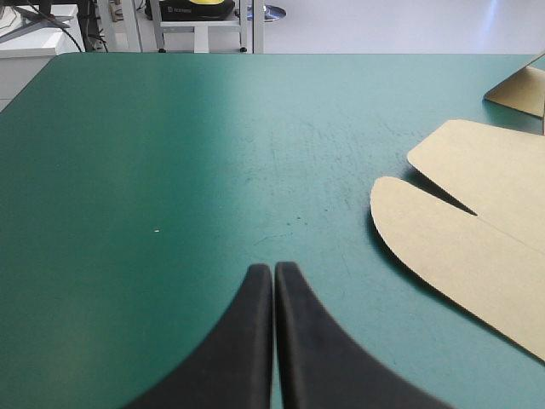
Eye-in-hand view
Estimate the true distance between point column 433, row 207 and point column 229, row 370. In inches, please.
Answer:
15.3
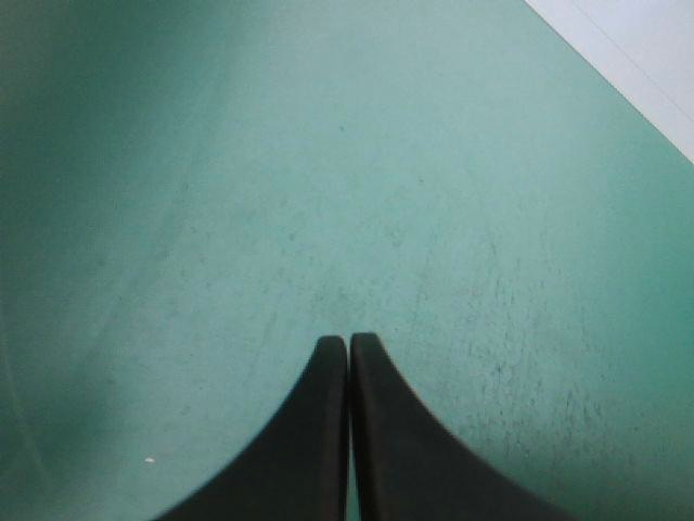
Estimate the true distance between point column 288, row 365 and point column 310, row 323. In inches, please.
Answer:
1.0
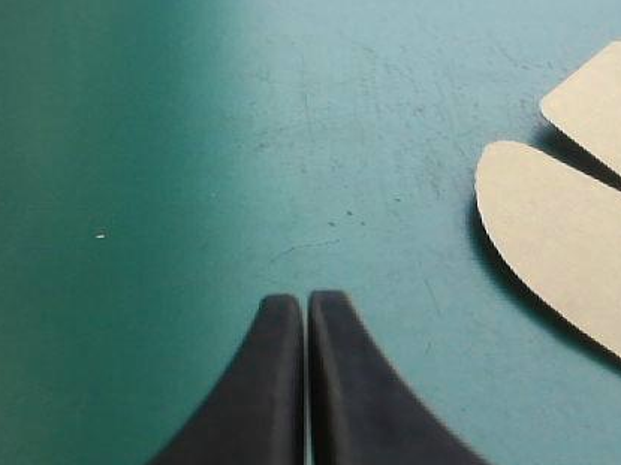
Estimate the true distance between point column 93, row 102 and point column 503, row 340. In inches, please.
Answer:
11.5
